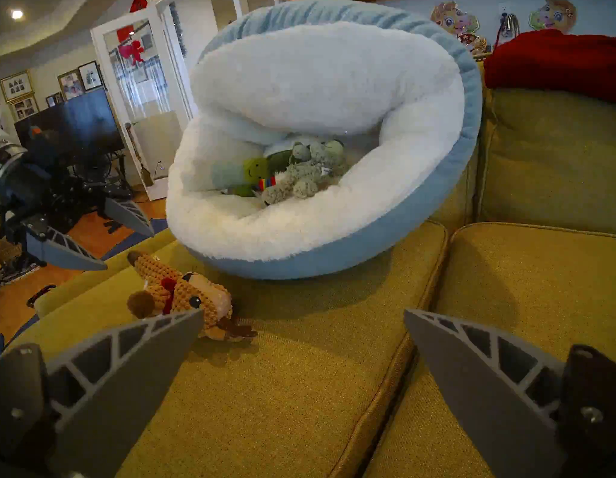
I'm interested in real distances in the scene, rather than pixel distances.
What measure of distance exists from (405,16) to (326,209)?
21.2 centimetres

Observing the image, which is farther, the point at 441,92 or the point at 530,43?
the point at 530,43

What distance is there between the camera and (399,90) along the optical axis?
0.946 feet

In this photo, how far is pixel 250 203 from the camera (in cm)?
42.3

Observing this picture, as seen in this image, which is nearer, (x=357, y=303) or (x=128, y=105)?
(x=357, y=303)

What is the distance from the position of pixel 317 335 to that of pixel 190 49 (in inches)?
135.07

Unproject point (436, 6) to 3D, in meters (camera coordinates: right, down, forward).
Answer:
(0.758, -1.358, 1.488)

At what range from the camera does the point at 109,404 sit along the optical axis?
0.06m

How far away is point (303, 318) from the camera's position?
347 mm

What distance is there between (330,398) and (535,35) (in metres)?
0.82

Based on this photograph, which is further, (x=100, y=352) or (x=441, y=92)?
(x=441, y=92)

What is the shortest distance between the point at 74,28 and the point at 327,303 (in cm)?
483.3

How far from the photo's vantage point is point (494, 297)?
12.33 inches

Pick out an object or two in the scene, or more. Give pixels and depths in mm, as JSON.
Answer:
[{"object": "grey lumpy plush", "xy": [298, 176], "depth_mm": 374}, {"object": "dog bed", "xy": [298, 263], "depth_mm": 327}]

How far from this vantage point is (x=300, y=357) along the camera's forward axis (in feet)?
0.99

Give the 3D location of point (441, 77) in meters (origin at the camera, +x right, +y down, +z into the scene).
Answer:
(0.126, -0.152, 0.257)

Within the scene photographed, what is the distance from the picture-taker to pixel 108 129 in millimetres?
3463

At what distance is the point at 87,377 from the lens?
6.1 cm
